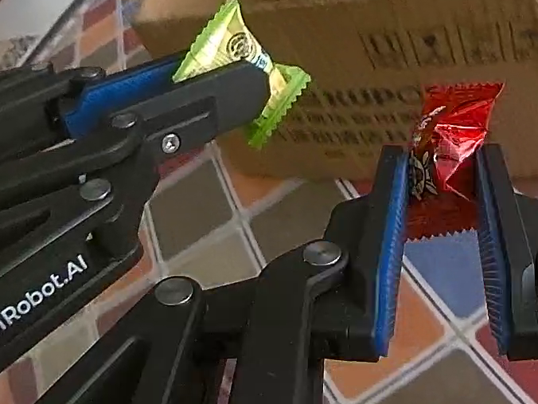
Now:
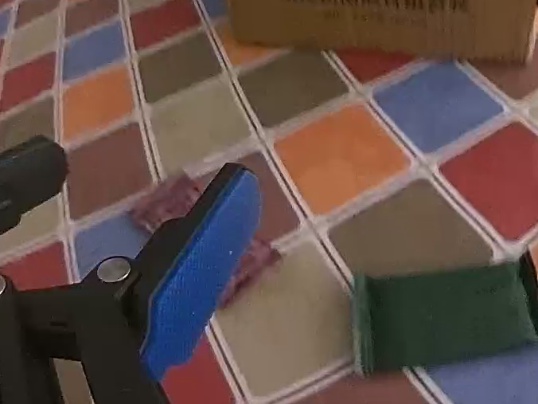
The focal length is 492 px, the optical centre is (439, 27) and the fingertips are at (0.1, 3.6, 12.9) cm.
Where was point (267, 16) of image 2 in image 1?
[264, 154]
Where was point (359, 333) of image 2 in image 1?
out of view
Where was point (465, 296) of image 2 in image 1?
out of view
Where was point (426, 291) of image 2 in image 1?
out of view
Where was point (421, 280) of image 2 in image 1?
out of view
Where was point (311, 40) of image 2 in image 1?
[320, 173]
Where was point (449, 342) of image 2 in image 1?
out of view
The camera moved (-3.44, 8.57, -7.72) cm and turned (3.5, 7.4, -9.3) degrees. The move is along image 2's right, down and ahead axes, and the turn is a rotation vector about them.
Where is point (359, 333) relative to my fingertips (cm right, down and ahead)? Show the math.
Same point in image 1: out of view, so can't triangulate
Estimated depth ≈ 19.0 cm
Right of the camera ≈ -3.7 cm
Down from the camera ≈ 13.9 cm
Offset = (right, down, depth) − fingertips = (-3.7, 13.9, 19.0) − (0.1, 3.6, 12.9) = (-3.8, 10.3, 6.1) cm
Between the fingers? no
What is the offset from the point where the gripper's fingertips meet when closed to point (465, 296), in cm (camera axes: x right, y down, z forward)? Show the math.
Same point in image 1: out of view, so can't triangulate
Estimated depth ≈ 20.6 cm
Right of the camera ≈ 1.2 cm
Down from the camera ≈ 12.6 cm
Offset = (right, down, depth) − fingertips = (1.2, 12.6, 20.6) − (0.1, 3.6, 12.9) = (1.1, 9.0, 7.7) cm
Between the fingers? no
